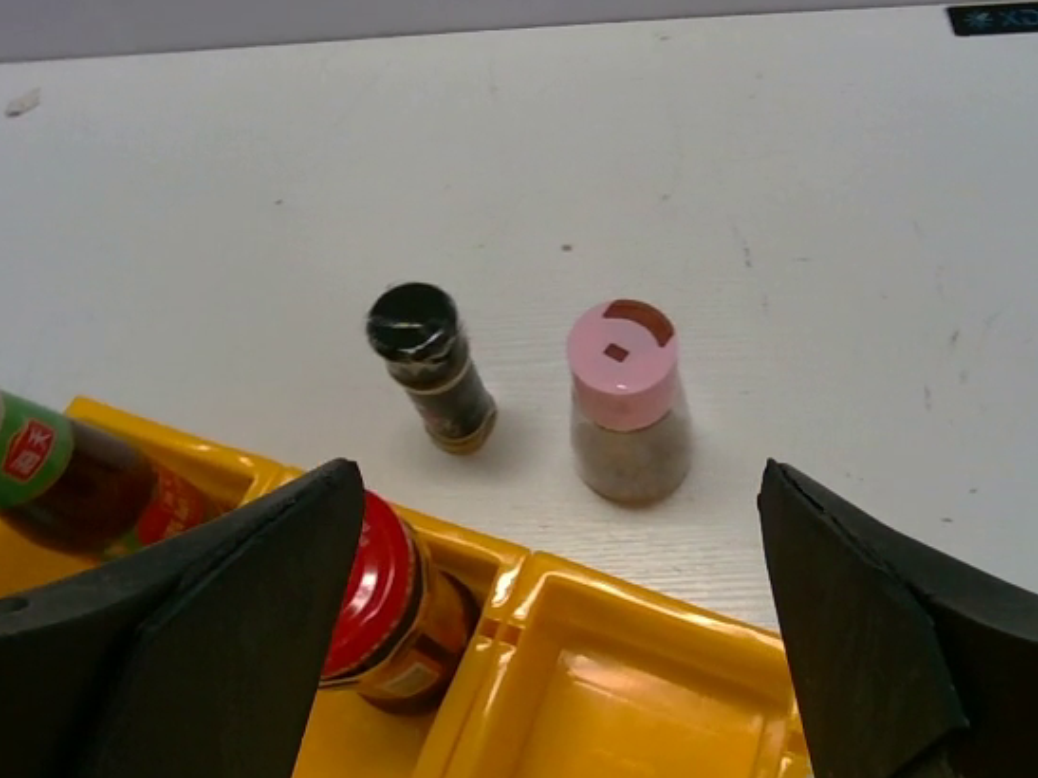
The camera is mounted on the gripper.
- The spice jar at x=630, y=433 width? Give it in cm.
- Around 4.9 centimeters.
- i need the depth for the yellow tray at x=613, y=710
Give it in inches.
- Around 13.4 inches.
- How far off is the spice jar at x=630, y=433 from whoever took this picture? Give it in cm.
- Around 32.6 centimeters.
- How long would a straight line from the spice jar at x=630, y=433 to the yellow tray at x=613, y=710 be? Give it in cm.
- Around 12.9 centimeters.
